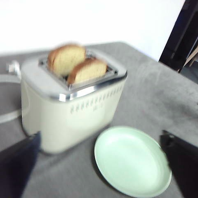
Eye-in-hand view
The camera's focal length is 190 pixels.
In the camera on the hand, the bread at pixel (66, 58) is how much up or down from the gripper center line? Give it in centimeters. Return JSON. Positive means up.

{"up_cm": 0.8}

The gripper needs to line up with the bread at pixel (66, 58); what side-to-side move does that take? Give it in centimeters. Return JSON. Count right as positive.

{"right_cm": -8.2}

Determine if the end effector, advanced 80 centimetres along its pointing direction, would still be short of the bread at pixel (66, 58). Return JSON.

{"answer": false}

